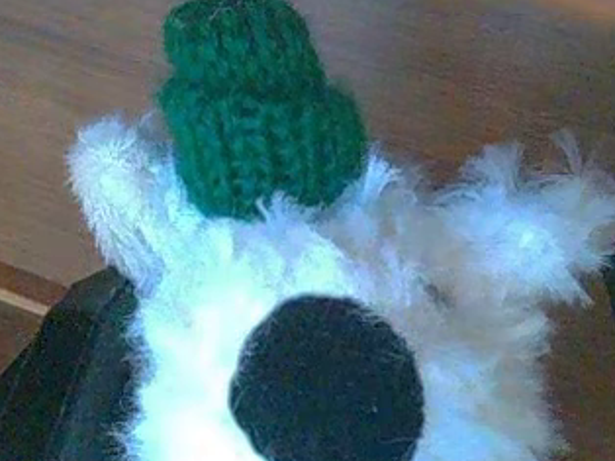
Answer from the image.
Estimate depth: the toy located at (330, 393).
Measured from the camera, the toy located at (330, 393) is 73 mm away.
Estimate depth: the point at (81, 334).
Measured from the camera, the point at (81, 334) is 88 mm away.
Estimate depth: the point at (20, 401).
Measured from the camera, the point at (20, 401) is 80 mm away.
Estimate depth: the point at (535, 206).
Measured from the camera, the point at (535, 206) is 98 mm away.
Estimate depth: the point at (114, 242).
Measured from the camera, the point at (114, 242) is 94 mm away.
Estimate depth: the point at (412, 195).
Measured from the camera, the point at (412, 195) is 92 mm away.
